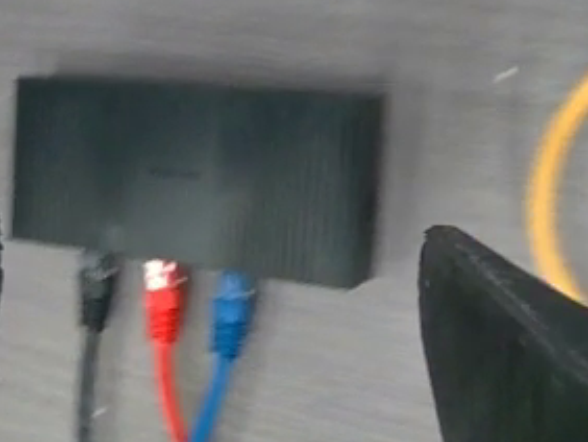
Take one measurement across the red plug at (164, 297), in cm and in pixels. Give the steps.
True size ≈ 3.2 cm
Opposite edges: (164, 261), (164, 345)
Apparent size = 345 − 261 = 84 px
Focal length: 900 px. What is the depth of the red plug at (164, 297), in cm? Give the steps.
Distance = focal length × true size / apparent size = 900 × 3.2 / 84 = 34.3 cm
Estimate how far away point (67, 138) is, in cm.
34.1
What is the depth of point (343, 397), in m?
0.331
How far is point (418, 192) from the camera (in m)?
0.316
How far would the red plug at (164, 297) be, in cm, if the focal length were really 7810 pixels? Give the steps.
Distance = focal length × true size / apparent size = 7810 × 3.2 / 84 = 297.5 cm
